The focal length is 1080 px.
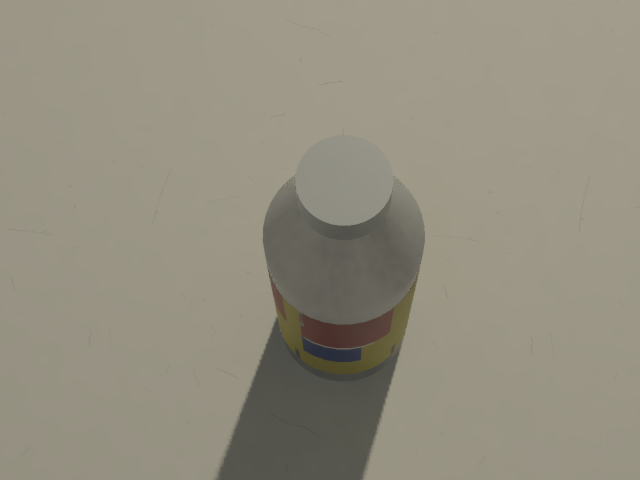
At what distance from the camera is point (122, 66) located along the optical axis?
0.524 metres

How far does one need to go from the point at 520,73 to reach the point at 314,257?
0.702ft

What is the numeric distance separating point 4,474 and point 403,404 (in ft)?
0.570

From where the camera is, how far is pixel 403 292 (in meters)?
0.374

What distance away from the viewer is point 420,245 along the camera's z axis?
369 millimetres

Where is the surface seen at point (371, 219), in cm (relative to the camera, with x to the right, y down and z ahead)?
(1.6, -0.6, 32.5)

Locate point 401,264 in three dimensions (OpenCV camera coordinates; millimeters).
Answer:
(27, 8, 361)

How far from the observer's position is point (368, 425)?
0.464 meters

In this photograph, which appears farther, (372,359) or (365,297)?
(372,359)

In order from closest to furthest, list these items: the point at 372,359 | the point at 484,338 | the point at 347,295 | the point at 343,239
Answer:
1. the point at 343,239
2. the point at 347,295
3. the point at 372,359
4. the point at 484,338

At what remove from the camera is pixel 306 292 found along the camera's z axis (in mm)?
362

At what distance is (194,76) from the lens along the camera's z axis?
1.711ft

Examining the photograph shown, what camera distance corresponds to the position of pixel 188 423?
46.5 centimetres

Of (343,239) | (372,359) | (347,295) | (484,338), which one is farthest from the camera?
(484,338)

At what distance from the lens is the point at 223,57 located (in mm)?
525

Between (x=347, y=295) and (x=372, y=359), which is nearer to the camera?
(x=347, y=295)

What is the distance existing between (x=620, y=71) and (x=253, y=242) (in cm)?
19.6

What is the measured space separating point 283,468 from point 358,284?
0.135m

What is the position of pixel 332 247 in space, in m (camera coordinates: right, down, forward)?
(0.004, 0.002, 0.343)

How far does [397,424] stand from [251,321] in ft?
0.259

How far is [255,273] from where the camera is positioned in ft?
1.600

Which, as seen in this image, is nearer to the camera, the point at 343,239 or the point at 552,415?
the point at 343,239

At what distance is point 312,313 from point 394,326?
49 mm
